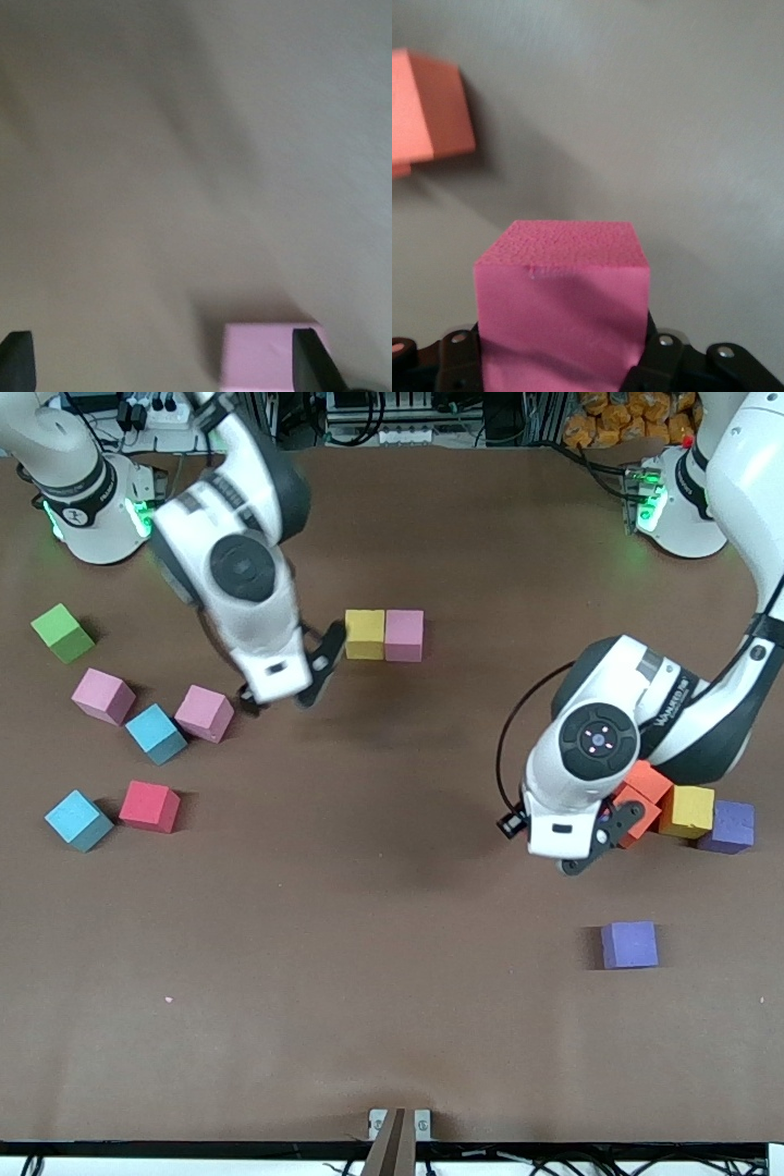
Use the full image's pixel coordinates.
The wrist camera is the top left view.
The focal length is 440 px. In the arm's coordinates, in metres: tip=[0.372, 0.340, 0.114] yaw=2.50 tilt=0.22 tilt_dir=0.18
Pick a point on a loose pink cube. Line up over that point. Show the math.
Loose pink cube: at (263, 376)
Going straight down, the gripper lands at: (201, 219)
Error right in the image ≈ 0.040 m
Error up in the image ≈ -0.075 m
Image right, in the arm's axes = (cos(yaw), sin(yaw)) = (cos(2.50), sin(2.50)) = (-0.801, 0.598)
Image up, in the arm's axes = (-sin(yaw), cos(yaw)) = (-0.598, -0.801)
Move = error right × image right + error up × image up = 0.040 × (-0.801, 0.598) + (-0.075) × (-0.598, -0.801) = (0.013, 0.084) m
Goal = tip + move = (0.372, 0.340) + (0.013, 0.084) = (0.385, 0.424) m
Length of the move = √(0.013² + 0.084²) = 0.085 m
Lined up to begin with (within 0.02 m)? 0.085 ≥ 0.02, so no
